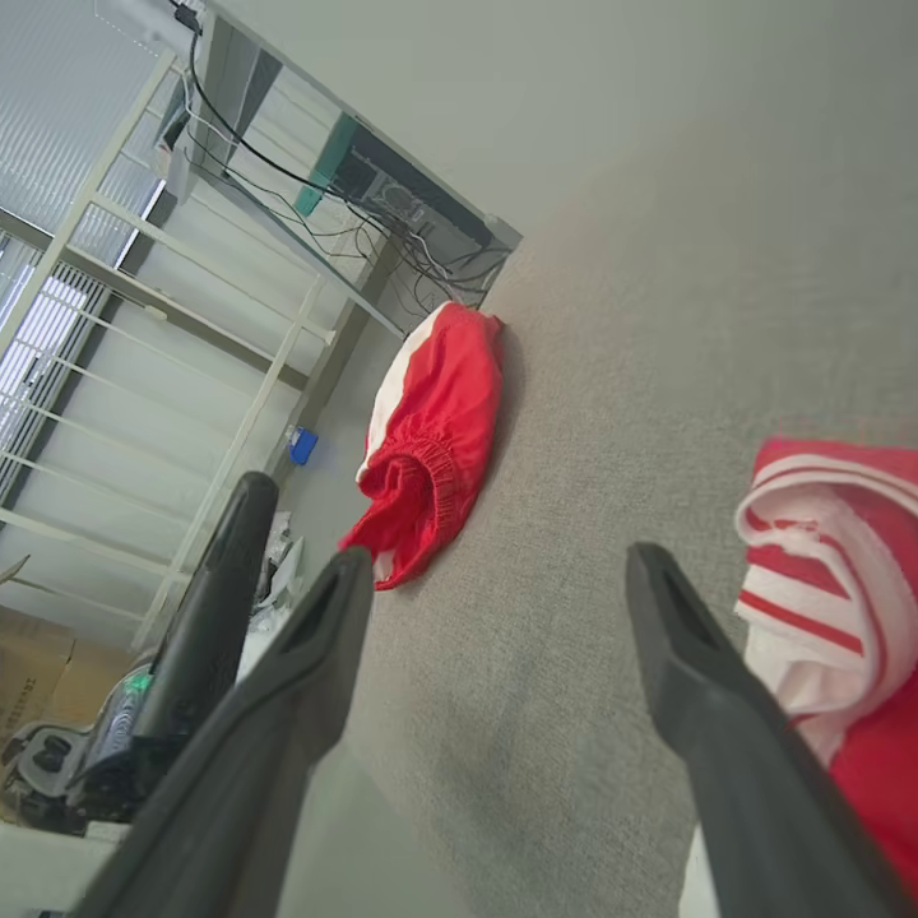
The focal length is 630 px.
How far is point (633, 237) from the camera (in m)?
0.379
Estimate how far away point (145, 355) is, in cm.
208.6
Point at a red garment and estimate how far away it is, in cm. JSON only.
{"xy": [434, 418], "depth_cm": 41.4}
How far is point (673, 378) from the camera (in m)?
0.278
